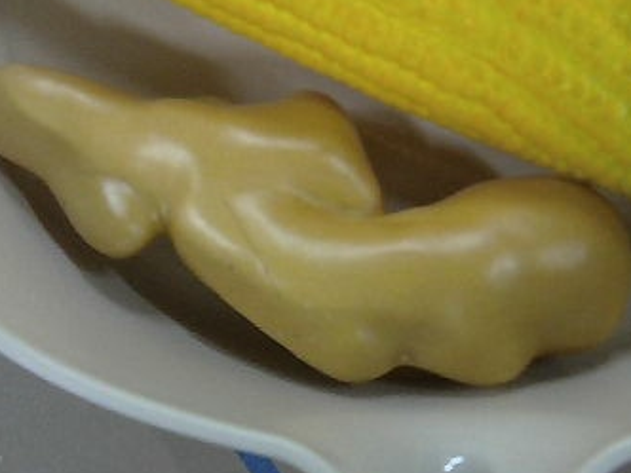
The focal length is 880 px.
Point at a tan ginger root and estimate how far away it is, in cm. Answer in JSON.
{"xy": [491, 278], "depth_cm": 16.1}
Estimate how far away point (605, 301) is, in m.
0.167
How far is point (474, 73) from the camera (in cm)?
15.9
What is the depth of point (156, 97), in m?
0.196
